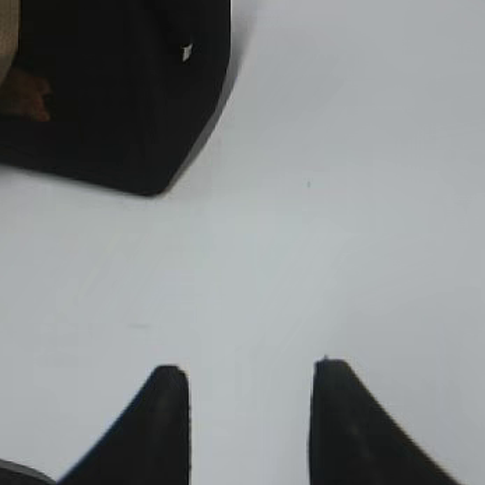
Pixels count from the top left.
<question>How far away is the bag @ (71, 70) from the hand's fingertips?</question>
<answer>31.2 centimeters</answer>
